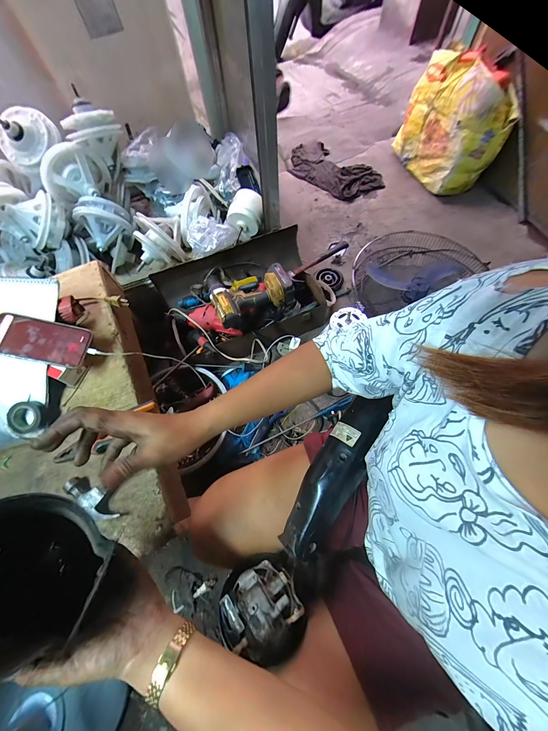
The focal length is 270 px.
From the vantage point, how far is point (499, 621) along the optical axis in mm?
184

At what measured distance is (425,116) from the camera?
3.692 ft

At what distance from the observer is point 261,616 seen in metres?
0.305

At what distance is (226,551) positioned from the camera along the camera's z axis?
0.414m

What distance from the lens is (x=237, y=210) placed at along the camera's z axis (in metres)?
0.766

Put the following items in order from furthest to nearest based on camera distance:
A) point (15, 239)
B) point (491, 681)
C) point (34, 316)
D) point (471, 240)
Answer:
point (471, 240)
point (15, 239)
point (34, 316)
point (491, 681)

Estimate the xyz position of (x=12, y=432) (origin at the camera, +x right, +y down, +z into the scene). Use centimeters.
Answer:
(-45.8, 11.7, 48.2)

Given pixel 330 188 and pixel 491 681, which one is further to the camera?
pixel 330 188

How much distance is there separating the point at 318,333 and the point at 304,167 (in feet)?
3.097

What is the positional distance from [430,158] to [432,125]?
0.354 feet

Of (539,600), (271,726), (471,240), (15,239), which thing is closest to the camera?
(539,600)

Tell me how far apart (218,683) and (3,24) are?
1.430 metres

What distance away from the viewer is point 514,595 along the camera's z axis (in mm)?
179

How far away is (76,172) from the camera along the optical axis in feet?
2.400

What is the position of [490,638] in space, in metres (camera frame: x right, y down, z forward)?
(0.146, 0.184, 0.185)

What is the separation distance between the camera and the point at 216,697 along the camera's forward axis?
0.244m

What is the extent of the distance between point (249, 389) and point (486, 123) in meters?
1.337

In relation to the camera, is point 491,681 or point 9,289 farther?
point 9,289

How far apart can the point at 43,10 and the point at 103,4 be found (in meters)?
0.150

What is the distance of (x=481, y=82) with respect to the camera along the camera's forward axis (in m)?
0.914

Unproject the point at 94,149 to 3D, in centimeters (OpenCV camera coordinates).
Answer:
(-48.1, -57.9, 73.8)

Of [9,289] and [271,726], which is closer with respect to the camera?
[271,726]

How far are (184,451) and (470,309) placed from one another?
0.294 m
